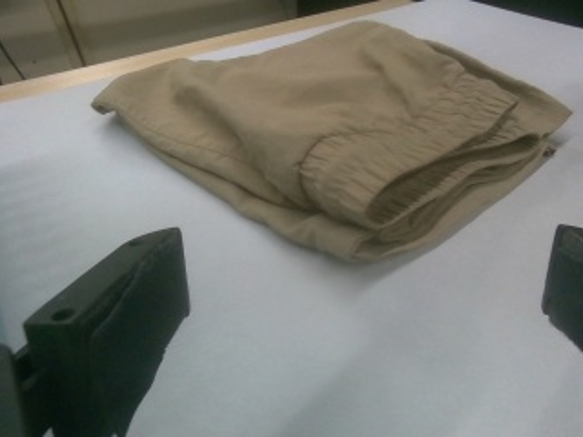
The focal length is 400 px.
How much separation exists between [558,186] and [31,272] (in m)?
0.30

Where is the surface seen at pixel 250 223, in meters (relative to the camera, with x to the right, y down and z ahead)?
(-0.022, 0.003, 0.223)

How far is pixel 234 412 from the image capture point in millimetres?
147

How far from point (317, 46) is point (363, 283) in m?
0.26

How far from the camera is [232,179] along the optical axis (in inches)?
9.20

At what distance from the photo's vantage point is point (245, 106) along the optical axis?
268mm

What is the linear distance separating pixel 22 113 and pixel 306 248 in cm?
26.8

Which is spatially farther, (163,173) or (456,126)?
(163,173)

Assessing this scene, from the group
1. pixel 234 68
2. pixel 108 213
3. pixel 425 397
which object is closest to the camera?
pixel 425 397

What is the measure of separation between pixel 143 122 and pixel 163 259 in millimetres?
214

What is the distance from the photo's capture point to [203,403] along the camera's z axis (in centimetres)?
15.0

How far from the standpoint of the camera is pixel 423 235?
8.09 inches

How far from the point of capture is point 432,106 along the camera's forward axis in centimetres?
26.5

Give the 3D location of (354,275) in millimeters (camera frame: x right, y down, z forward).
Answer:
(31, 28, 192)

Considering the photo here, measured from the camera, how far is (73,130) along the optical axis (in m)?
0.30

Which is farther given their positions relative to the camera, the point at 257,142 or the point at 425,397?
the point at 257,142

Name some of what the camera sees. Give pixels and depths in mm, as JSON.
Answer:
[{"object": "shorts", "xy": [341, 144], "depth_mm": 201}]

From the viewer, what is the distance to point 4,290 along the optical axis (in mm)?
195
